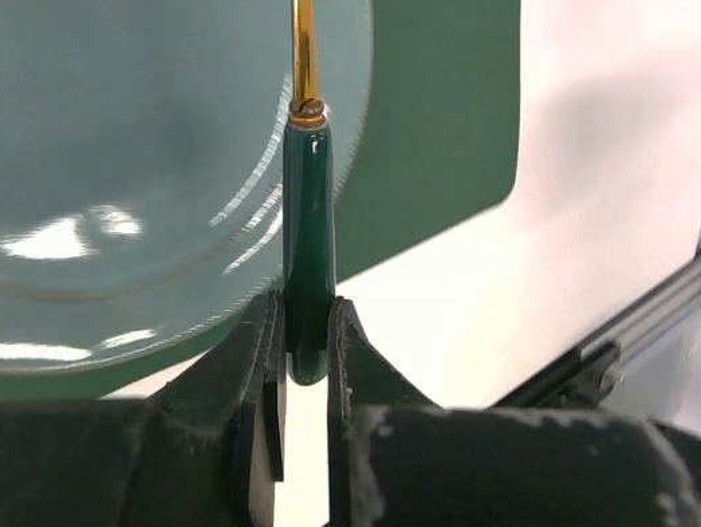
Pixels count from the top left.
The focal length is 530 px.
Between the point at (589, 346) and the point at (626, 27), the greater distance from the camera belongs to the point at (589, 346).
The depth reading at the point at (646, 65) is 0.38 meters.
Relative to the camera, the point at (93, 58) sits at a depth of 0.17 meters.
